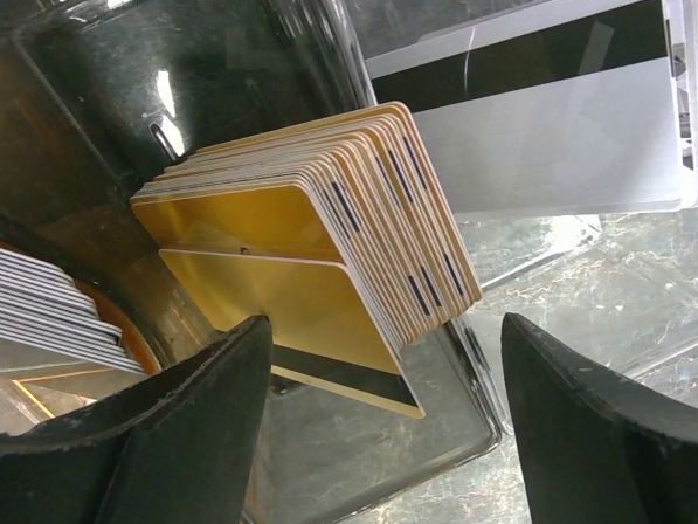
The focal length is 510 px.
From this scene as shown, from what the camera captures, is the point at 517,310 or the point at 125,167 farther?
the point at 517,310

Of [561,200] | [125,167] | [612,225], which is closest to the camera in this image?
[561,200]

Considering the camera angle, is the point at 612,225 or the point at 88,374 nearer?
the point at 88,374

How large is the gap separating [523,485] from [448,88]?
0.715 ft

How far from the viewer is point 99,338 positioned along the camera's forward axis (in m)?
0.12

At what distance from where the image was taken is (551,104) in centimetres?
12.5

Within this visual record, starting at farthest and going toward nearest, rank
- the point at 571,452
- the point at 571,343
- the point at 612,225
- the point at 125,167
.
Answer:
1. the point at 571,343
2. the point at 612,225
3. the point at 125,167
4. the point at 571,452

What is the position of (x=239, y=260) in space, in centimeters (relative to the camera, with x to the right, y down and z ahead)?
(-2.8, 0.0, 13.4)

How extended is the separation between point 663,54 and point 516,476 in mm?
221

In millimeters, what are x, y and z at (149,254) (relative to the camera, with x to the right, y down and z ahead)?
(-61, -2, 162)

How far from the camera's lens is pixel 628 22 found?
4.08 inches

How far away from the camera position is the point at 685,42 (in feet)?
0.34

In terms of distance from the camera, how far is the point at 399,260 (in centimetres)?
11.8

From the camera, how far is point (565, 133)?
0.13 metres

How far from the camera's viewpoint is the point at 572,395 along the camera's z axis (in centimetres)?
8.8

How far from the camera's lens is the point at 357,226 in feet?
0.36

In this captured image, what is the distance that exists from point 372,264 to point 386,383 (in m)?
0.03

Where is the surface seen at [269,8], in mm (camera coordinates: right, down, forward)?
(-23, -74, 150)

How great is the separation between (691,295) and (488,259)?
10.7cm

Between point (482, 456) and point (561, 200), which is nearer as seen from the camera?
point (561, 200)

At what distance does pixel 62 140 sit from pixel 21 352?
6.4 cm

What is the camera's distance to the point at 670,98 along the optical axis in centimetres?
11.0
